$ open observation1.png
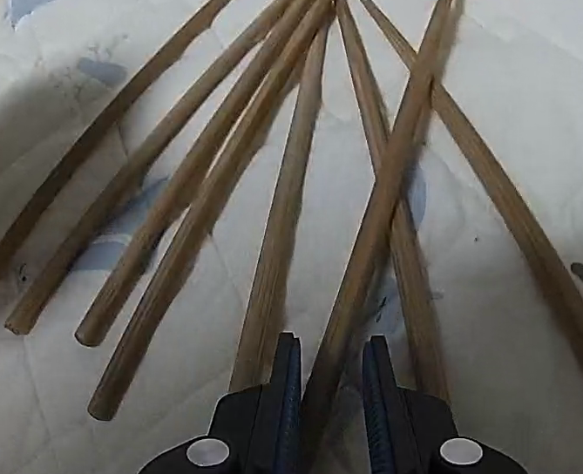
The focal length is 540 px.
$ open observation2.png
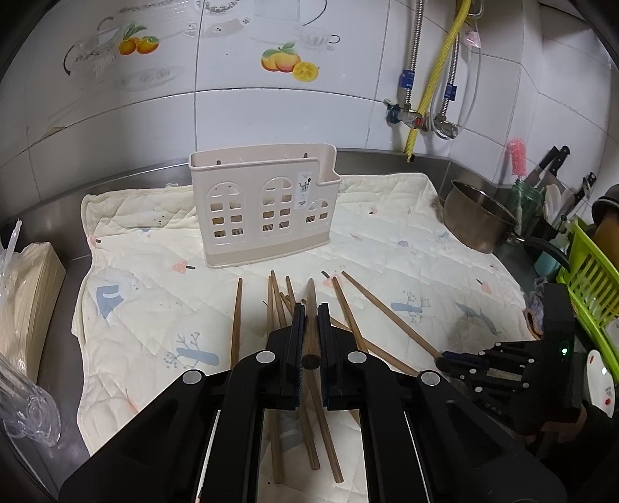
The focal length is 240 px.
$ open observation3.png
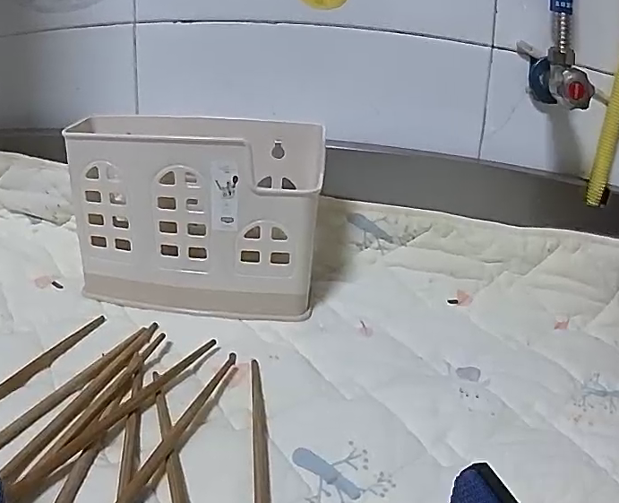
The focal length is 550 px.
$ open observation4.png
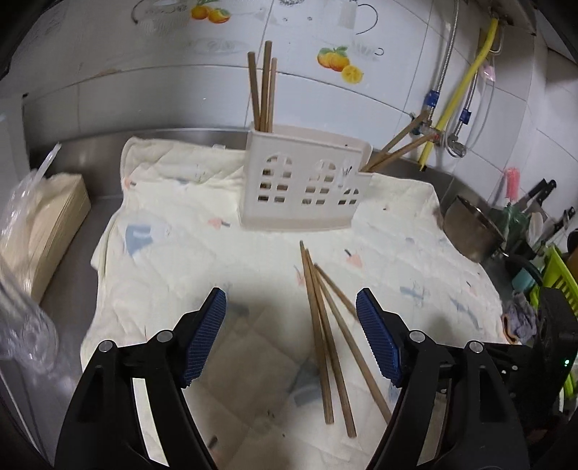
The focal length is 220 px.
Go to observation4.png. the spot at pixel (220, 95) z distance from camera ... 0.300 m.
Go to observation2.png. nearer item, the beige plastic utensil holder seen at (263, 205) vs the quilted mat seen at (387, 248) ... The beige plastic utensil holder.
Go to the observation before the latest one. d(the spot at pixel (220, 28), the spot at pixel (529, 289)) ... 0.369 m.
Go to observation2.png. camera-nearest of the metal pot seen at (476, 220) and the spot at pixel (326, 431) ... The spot at pixel (326, 431).
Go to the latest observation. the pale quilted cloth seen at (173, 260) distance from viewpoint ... 0.238 m.
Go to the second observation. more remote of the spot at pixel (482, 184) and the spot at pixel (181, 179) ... The spot at pixel (482, 184).
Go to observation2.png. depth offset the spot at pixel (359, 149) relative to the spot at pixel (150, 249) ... 0.147 m.
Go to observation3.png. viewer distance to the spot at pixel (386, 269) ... 0.499 m.
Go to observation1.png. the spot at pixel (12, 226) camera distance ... 0.197 m.
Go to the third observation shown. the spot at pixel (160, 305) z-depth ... 0.425 m.
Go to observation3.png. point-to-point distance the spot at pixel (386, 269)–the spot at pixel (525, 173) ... 0.160 m.
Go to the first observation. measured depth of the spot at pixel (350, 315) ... 0.141 m.
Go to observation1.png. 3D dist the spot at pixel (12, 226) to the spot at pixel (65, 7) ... 0.194 m.
